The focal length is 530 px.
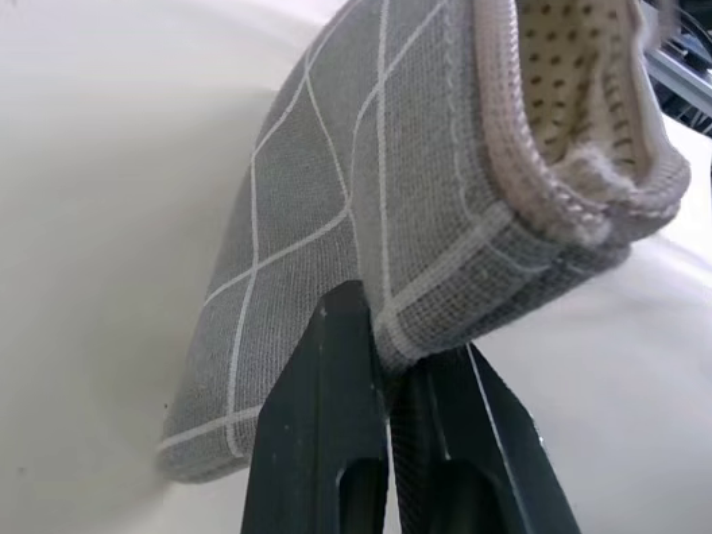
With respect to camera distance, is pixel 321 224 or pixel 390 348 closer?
pixel 390 348

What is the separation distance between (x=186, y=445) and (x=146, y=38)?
0.20 metres

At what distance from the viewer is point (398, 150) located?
3.00 inches

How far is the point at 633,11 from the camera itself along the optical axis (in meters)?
0.09

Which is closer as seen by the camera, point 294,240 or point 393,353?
point 393,353

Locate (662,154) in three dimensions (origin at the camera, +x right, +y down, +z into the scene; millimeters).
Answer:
(40, -15, 70)

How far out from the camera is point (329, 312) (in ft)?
0.24

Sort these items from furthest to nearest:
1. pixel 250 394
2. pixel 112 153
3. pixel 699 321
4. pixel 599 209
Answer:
pixel 699 321 → pixel 112 153 → pixel 250 394 → pixel 599 209

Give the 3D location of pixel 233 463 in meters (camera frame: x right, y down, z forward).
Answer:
(-0.028, 0.045, 0.121)

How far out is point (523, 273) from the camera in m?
0.06

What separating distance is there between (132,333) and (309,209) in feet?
0.23

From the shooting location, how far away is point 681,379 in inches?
11.04

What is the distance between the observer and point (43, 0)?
0.23 meters

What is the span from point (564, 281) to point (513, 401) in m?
0.02

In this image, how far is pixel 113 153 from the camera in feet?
0.65

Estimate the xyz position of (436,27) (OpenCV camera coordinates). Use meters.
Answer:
(0.012, -0.036, 0.080)

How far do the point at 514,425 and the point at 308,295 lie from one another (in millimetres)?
58

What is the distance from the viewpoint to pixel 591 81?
0.275ft

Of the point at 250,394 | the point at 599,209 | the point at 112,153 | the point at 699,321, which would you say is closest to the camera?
the point at 599,209

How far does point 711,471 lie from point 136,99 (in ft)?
1.00

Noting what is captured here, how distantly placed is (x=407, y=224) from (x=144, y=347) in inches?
4.46

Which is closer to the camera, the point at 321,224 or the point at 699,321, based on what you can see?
the point at 321,224

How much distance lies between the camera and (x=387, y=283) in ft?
0.23
